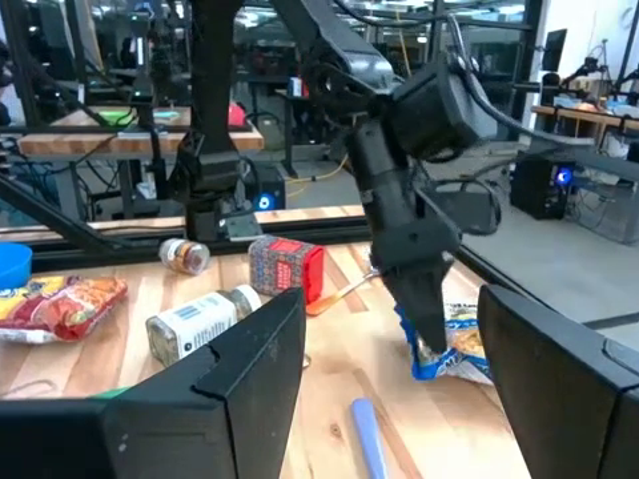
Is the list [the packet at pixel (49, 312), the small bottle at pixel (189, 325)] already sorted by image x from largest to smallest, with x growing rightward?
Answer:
no
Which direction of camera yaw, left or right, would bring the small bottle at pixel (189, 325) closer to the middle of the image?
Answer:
left
